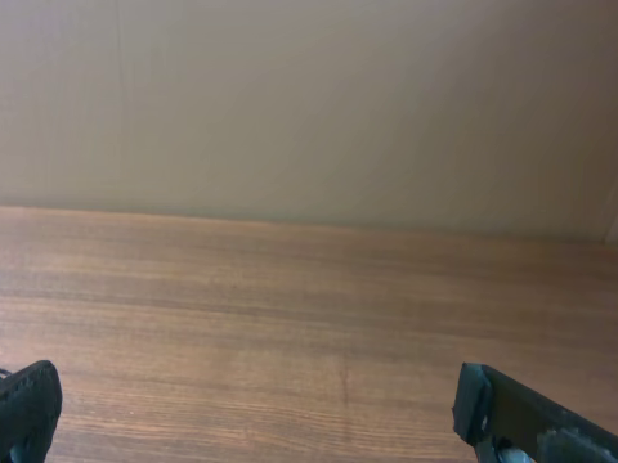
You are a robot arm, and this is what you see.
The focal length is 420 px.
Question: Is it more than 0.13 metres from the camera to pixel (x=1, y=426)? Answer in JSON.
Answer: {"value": false}

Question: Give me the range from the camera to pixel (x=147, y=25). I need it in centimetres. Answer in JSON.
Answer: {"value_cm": 51.6}

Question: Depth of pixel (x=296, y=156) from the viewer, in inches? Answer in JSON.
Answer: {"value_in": 23.9}

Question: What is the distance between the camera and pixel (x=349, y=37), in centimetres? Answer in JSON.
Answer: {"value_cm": 54.3}

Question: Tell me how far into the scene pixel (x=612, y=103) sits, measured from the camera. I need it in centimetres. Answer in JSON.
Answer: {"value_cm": 60.6}

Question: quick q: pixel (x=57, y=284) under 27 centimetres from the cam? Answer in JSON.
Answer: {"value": false}

